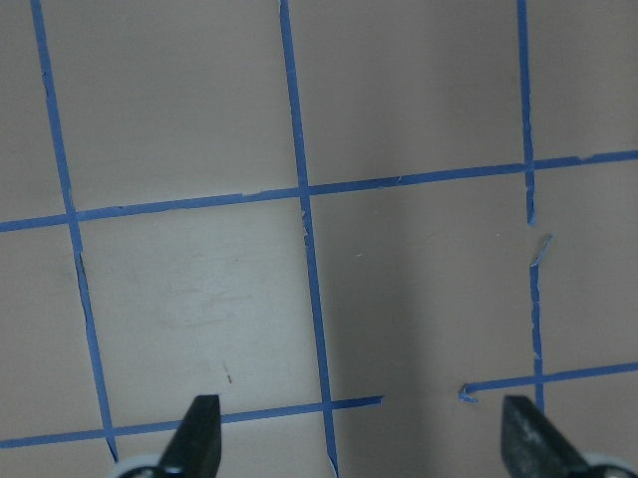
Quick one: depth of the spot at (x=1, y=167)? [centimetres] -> 46.9
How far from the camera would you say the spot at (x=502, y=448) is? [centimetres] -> 14.5
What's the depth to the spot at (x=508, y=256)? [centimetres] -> 50.9
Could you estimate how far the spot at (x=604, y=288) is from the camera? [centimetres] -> 51.9
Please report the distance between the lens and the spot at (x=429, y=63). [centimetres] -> 47.8
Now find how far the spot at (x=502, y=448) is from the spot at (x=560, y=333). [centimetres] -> 43.7
